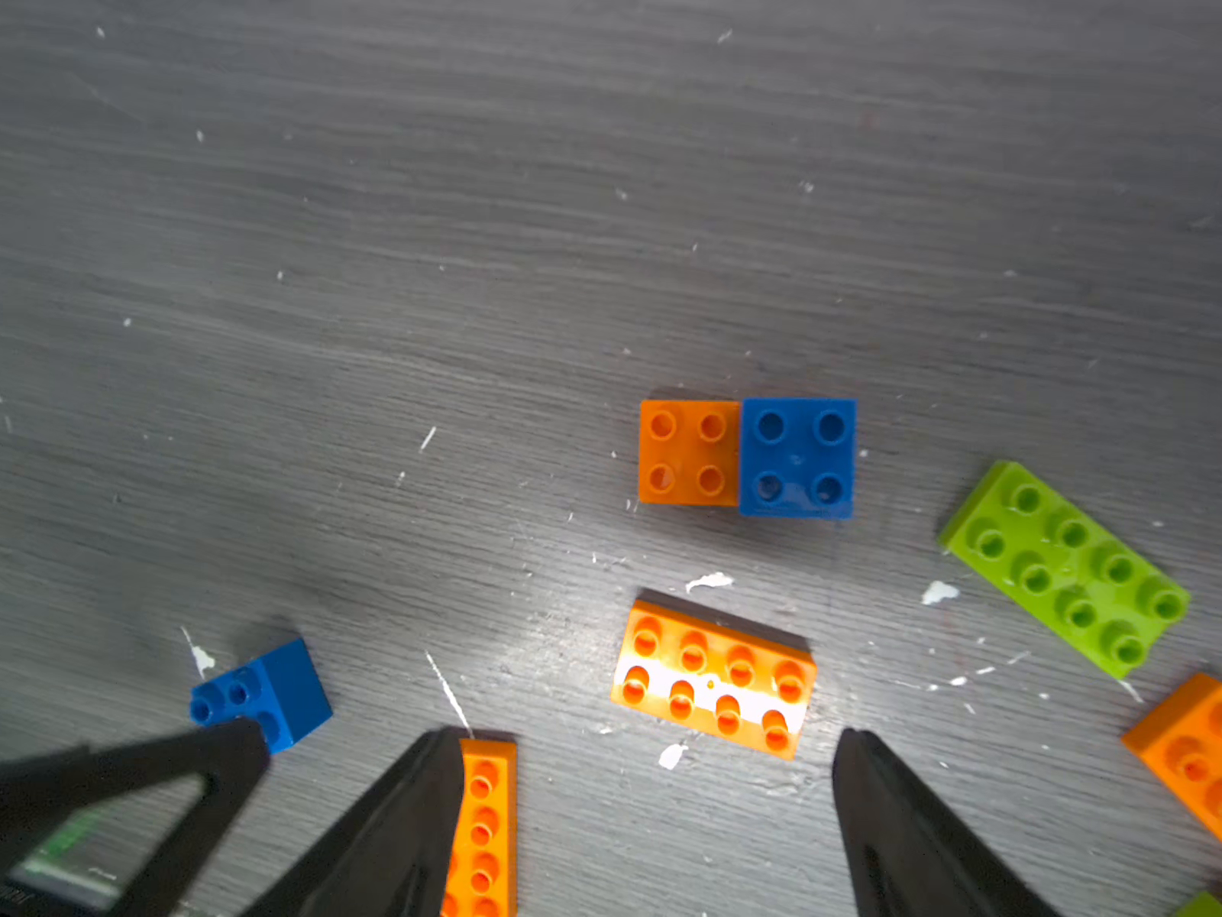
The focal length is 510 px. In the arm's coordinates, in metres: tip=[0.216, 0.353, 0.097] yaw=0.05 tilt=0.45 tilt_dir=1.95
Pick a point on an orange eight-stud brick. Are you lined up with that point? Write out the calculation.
Orange eight-stud brick: pixel (712, 679)
Going straight down, the gripper lands at: (704, 614)
Offset right in the picture ≈ 0.003 m
Offset up in the picture ≈ -0.018 m
Picture right, in the arm's axes = (cos(yaw), sin(yaw)) = (cos(0.05), sin(0.05)) = (0.999, 0.050)
Picture up, in the arm's axes = (-sin(yaw), cos(yaw)) = (-0.050, 0.999)
Move = offset right × picture right + offset up × picture up = 0.003 × (0.999, 0.050) + (-0.018) × (-0.050, 0.999) = (0.004, -0.018) m
New position = tip + move = (0.216, 0.353) + (0.004, -0.018) = (0.220, 0.335) m
Length of the move = √(0.004² + (-0.018)²) = 0.018 m
Lined up (within 0.02 m)? 0.018 < 0.02, so yes
